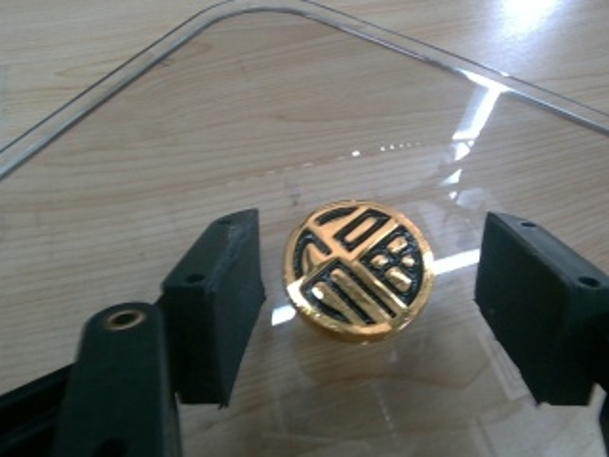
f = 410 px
Input: Can you tell how far the point at (x=101, y=65) is from the camera?
Output: 17.6 cm.
Input: Can you tell how far the point at (x=208, y=170) is from the camera?
Output: 14.6 cm.
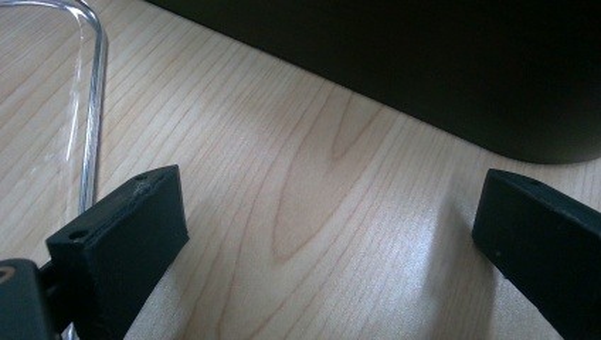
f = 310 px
Input: Can you tell how far the point at (x=72, y=155) is from the camera?
Output: 10.7 cm.
Input: Can you tell how far the point at (x=421, y=36) is from the camera?
Output: 8.5 cm.
